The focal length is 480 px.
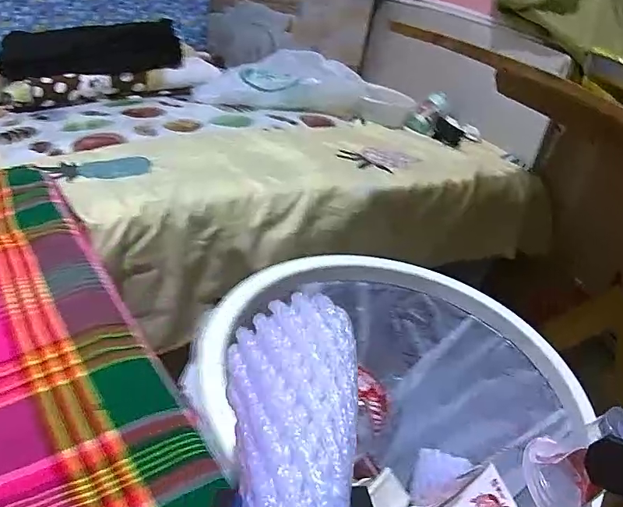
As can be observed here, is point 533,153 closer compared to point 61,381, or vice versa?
point 61,381

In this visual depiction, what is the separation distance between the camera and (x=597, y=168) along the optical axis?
992 mm

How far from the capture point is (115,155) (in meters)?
0.669

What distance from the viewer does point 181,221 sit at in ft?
1.856

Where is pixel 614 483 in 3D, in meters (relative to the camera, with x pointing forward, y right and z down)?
(0.127, 0.106, 0.071)

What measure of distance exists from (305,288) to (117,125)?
63.8cm

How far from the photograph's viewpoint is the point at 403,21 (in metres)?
1.293

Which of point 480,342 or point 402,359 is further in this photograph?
point 402,359

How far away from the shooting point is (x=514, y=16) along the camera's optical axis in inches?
39.34

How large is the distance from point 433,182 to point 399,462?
1.958ft

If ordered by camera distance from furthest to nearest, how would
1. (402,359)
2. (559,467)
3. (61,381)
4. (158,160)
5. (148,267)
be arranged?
(158,160), (148,267), (402,359), (61,381), (559,467)

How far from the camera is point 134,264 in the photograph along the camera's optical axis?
1.773ft

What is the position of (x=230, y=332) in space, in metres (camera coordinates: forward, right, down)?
(0.250, -0.043, 0.041)

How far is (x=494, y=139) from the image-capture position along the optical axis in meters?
1.182

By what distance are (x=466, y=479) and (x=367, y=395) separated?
0.265 feet

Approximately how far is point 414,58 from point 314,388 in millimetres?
1370

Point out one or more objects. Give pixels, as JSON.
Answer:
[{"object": "foam net sleeve", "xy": [294, 465]}]

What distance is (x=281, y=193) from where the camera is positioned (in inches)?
25.89
